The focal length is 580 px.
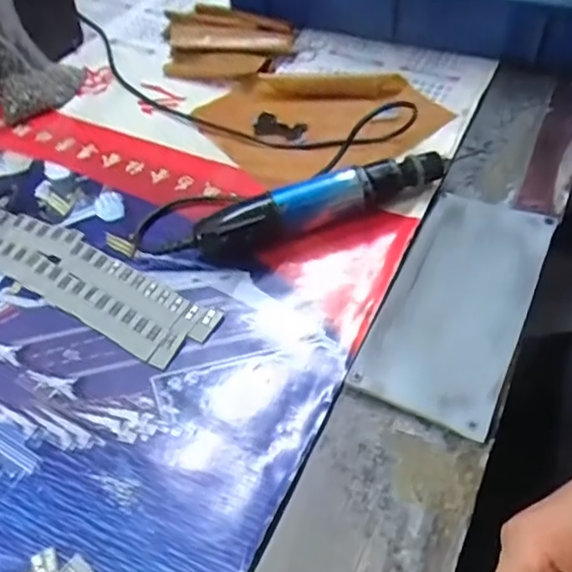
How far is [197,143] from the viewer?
573 millimetres

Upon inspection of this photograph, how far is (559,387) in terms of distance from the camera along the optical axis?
0.58 metres

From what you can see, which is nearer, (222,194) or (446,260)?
(446,260)

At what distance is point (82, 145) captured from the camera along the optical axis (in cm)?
57.5

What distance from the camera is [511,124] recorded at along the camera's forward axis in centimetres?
55.0

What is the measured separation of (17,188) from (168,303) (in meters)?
0.21

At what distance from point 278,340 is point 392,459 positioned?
0.12m

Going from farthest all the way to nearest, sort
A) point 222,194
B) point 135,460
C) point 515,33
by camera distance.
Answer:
point 515,33, point 222,194, point 135,460

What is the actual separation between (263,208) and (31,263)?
0.20 metres

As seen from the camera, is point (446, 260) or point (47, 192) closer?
point (446, 260)

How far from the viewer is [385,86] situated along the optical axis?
0.60 m

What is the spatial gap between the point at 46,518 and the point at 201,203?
27.4 centimetres

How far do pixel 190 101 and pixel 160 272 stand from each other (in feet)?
0.78

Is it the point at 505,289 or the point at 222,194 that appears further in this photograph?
the point at 222,194

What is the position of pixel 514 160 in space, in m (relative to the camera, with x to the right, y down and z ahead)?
(0.204, -0.112, 0.522)

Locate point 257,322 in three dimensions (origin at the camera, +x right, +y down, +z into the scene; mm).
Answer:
(-21, 27, 431)

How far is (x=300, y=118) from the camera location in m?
0.57

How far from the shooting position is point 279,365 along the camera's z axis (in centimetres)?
40.6

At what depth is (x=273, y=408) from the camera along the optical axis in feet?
1.27

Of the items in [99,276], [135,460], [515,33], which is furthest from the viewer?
[515,33]

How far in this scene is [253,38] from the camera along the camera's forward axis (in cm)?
66.7

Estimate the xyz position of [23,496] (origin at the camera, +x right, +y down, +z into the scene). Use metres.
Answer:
(-0.164, 0.131, 0.366)

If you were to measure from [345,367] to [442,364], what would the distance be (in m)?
0.07
